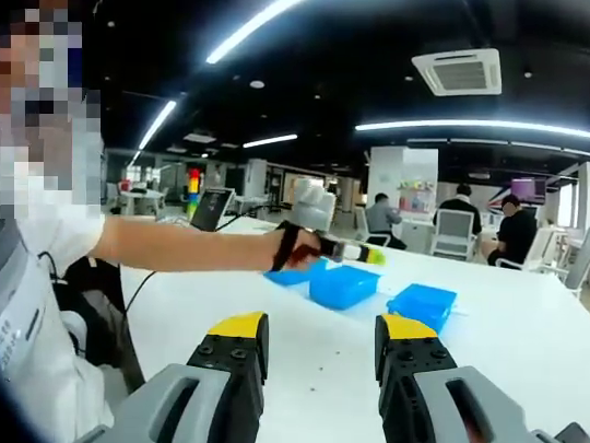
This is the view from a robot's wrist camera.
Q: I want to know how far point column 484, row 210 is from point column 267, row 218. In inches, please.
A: 189.3 in
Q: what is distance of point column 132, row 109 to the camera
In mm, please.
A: 3758 mm
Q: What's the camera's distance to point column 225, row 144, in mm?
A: 5127 mm
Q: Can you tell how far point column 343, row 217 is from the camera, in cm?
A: 457.8 cm
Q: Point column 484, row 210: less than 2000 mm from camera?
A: No
